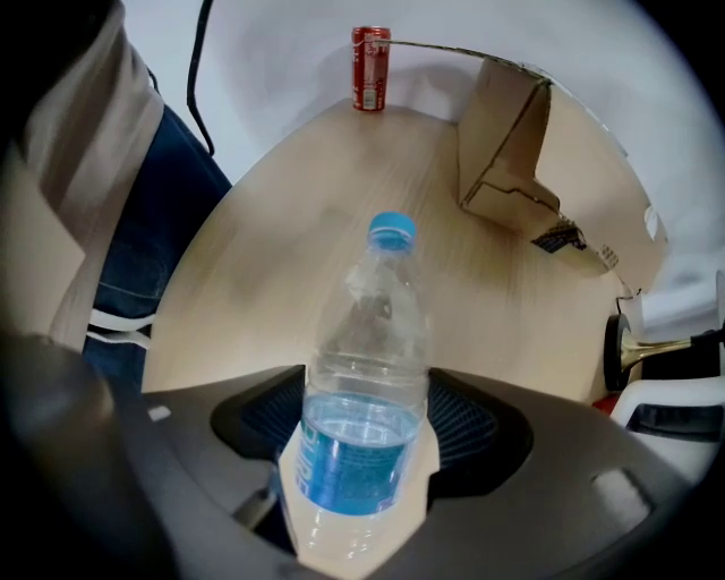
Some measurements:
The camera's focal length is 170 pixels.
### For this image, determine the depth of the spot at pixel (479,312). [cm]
13.5 cm

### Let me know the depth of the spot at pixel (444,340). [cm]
12.9 cm

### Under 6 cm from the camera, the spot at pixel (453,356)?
no

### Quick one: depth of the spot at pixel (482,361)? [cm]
12.2 cm

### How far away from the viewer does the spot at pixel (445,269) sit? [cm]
14.6 cm

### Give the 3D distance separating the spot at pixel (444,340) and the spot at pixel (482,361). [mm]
41 mm

